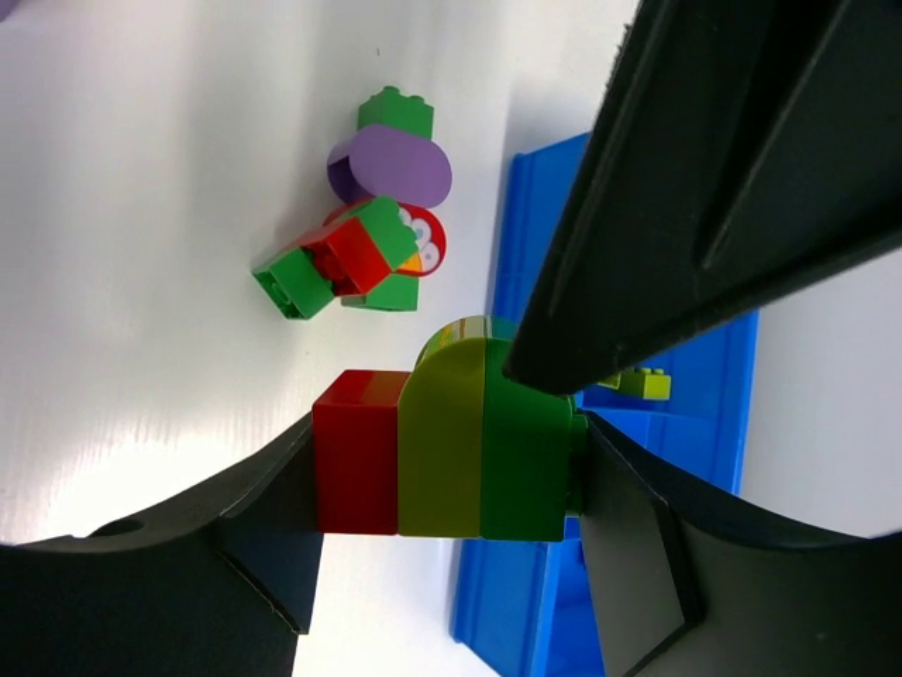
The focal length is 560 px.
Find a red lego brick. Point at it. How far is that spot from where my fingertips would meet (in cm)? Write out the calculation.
Where the fingertips would meet: at (450, 426), depth ≈ 14.9 cm
Red lego brick: at (355, 415), depth ≈ 12.2 cm
Forward = object depth − fingertip depth = 12.2 − 14.9 = -2.7 cm
Right of the fingertips ≈ -2.0 cm
Down from the fingertips ≈ -0.6 cm
Straight-line distance = √(forward² + right² + down²) = √((-2.7)² + (-2.0)² + (-0.6)²) = 3.4 cm
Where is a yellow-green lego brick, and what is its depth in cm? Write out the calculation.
Position in the image: (440, 408)
Edges: (399, 426), (480, 429)
Apparent span = √((480 − 399)² + (429 − 426)²) = 81 px
Actual span ≈ 1.8 cm
Distance = focal length × actual span / apparent span = 560 × 1.8 / 81 = 12.4 cm
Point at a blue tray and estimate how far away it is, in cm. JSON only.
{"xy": [524, 617], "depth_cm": 31.6}
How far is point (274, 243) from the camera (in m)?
0.292
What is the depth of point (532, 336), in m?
0.092
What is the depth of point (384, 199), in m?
0.262
